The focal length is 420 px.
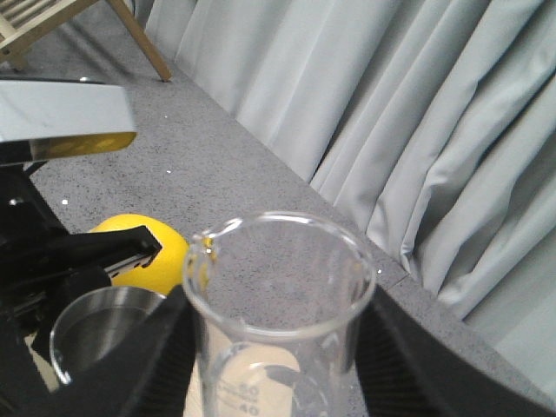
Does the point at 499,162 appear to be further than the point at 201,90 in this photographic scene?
No

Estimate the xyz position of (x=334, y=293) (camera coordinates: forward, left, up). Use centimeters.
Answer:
(12.5, -1.6, -2.8)

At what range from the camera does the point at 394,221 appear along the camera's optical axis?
1.911ft

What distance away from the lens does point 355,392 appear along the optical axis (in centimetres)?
39.0

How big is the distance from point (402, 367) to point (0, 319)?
142 millimetres

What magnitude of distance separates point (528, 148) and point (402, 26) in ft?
0.751

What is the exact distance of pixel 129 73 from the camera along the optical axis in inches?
28.03

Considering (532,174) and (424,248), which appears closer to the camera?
(532,174)

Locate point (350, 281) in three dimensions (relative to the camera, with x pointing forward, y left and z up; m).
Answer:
(0.116, -0.019, -0.022)

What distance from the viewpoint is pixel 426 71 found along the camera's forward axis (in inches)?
20.34

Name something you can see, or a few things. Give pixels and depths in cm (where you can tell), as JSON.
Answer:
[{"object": "glass beaker", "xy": [278, 314]}, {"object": "jigger", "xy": [100, 334], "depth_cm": 14.7}]

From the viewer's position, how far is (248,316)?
13.8 cm

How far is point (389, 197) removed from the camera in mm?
585

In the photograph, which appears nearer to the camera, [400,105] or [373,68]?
[400,105]

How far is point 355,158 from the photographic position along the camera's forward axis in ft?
1.987

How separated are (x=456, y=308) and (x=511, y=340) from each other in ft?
0.243

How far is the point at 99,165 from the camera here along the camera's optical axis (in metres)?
0.491

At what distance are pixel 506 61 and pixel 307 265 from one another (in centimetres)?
45.1
